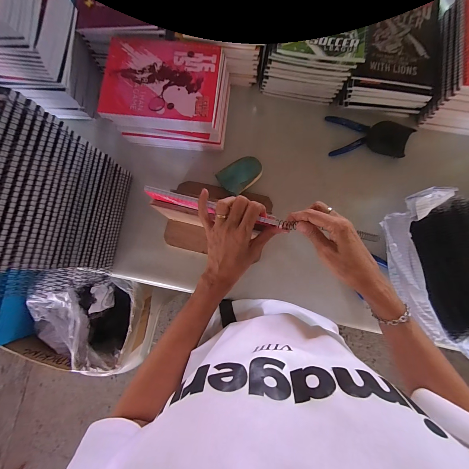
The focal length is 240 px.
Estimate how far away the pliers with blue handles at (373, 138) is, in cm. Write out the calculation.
Edges: (324, 117), (416, 130)
Actual size ≈ 19.0 cm
Size in the image = √((416 - 324)² + (130 - 117)²) = 93 px
Depth = focal length · actual size / size in the image = 240 · 19.0 / 93 = 49.0 cm
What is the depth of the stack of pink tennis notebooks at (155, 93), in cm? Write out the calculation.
Edges: (99, 94), (230, 94)
Actual size ≈ 25.5 cm
Size in the image = 230 - 99 = 131 px
Depth = focal length · actual size / size in the image = 240 · 25.5 / 131 = 46.7 cm
